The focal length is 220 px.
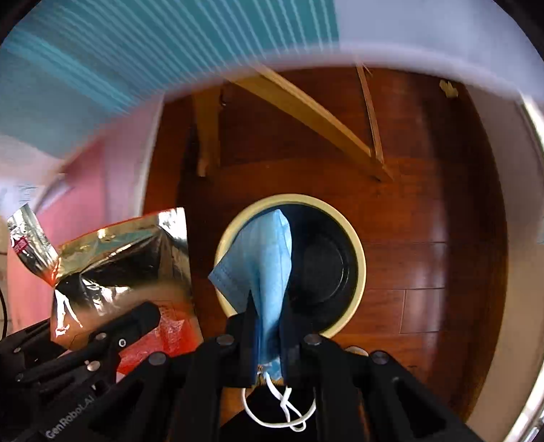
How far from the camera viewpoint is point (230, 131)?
2.279 ft

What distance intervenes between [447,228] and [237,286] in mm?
591

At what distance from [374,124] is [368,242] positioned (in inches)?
11.24

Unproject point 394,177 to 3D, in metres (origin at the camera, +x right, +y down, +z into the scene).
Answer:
(0.327, -0.121, 0.519)

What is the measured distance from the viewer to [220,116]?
28.45 inches

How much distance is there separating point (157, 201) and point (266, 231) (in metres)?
0.435

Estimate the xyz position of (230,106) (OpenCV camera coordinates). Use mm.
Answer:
(-149, -421, 718)

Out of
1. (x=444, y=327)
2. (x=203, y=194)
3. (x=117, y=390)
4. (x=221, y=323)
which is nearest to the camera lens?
(x=117, y=390)

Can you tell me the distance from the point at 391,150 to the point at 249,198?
0.433 metres

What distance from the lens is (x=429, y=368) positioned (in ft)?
1.296

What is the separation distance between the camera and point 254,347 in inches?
3.02

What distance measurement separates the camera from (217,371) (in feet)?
0.195

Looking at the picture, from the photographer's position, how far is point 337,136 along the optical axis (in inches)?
13.32

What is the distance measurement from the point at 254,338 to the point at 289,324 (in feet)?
0.060

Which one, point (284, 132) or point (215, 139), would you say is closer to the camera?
point (215, 139)

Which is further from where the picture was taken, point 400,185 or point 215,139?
point 400,185

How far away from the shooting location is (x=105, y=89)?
73 mm

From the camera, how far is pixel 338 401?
4.4 cm

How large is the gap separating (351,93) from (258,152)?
0.363 m

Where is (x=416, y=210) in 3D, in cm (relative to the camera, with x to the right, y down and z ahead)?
(37.8, -3.5, 49.0)

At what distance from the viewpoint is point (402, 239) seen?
0.491 metres

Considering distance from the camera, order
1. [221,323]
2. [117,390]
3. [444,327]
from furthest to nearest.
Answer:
1. [221,323]
2. [444,327]
3. [117,390]

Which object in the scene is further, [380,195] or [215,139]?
[380,195]
